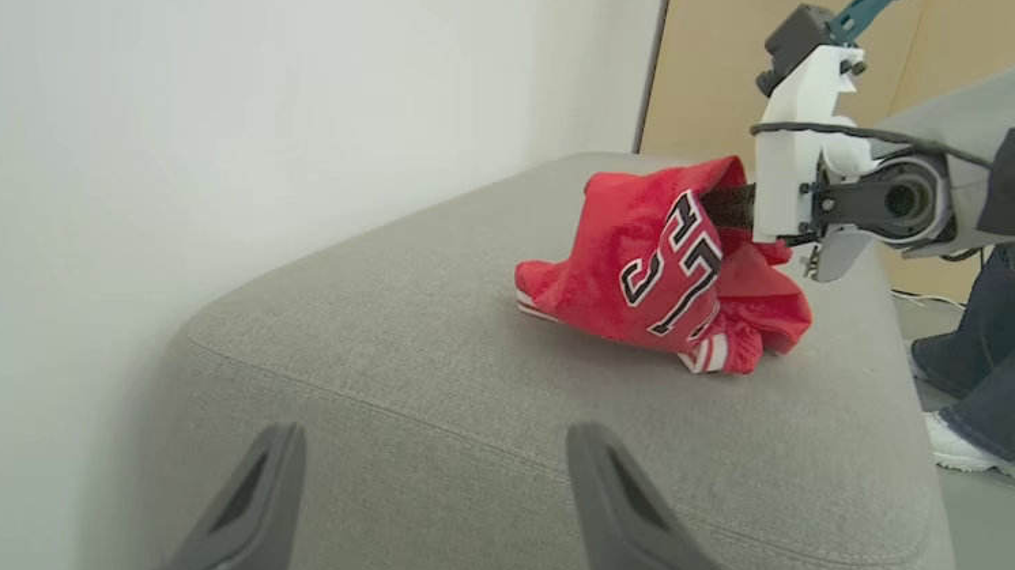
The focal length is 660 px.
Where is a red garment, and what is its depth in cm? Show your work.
Position in the image: (584, 268)
Opposite edges: (648, 175), (670, 353)
Apparent size = sqrt((670 - 648)**2 + (353 - 175)**2) = 179 px
Physical size ~ 10.2 cm
Depth = focal length * physical size / apparent size = 660 * 10.2 / 179 = 37.6 cm
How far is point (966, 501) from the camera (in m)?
0.892
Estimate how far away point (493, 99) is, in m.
0.925
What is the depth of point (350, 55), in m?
0.641
